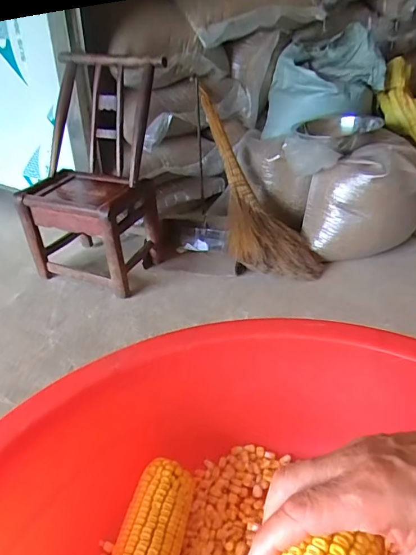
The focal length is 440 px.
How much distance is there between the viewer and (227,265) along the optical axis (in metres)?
1.430

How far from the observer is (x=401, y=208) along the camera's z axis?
140.4cm

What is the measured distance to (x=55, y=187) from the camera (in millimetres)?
1374

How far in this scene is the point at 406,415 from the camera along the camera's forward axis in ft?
1.346

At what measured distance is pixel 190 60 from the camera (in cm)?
148.2

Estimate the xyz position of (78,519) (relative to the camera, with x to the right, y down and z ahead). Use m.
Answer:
(-0.117, 0.220, 0.398)

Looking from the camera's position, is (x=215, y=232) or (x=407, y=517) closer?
(x=407, y=517)

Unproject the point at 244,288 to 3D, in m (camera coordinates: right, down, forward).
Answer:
(0.116, 0.034, 1.372)

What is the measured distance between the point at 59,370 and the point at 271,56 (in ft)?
4.092

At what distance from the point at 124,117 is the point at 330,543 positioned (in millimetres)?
1309

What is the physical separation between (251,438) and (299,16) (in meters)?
1.420

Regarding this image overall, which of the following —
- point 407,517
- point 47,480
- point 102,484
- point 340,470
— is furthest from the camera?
point 102,484

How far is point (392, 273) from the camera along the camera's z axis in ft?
4.604

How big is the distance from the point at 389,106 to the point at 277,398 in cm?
155.7

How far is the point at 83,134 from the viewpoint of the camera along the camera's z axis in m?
1.502

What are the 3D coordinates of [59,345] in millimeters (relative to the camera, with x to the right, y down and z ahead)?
(-389, 177, 1143)

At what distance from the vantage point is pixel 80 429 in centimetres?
39.1

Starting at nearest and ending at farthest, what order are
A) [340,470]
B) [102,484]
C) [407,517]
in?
[407,517], [340,470], [102,484]

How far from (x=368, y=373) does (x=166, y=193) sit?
1419 mm

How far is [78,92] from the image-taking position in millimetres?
1385

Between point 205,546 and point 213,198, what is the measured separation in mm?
1422

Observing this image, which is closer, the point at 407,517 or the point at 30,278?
the point at 407,517
